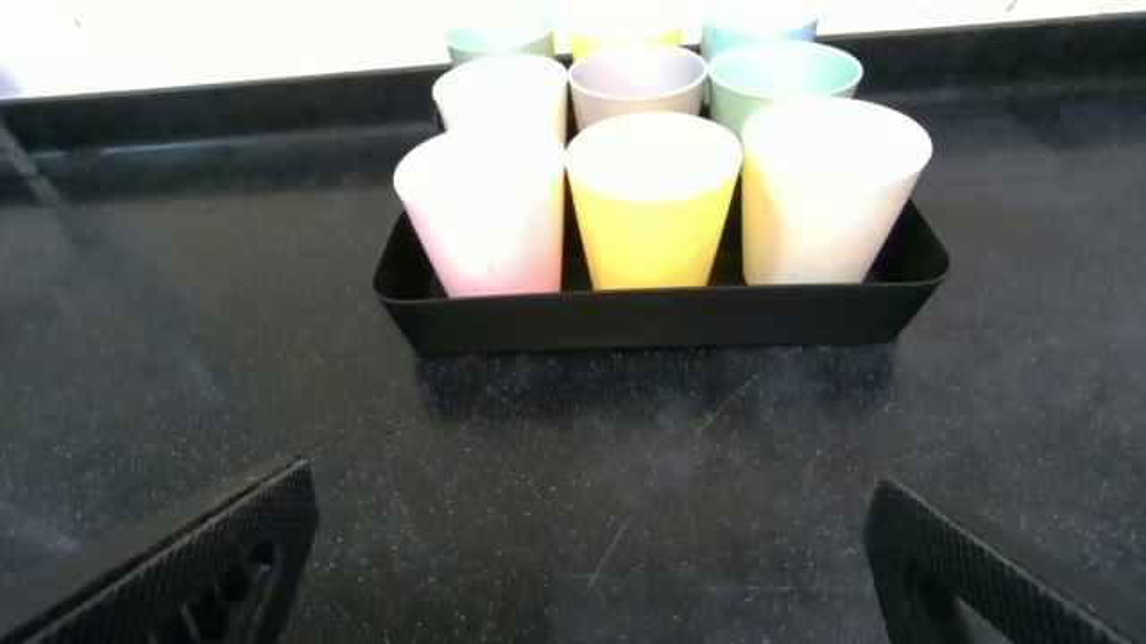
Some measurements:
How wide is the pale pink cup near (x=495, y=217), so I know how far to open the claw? approx. 6.8 cm
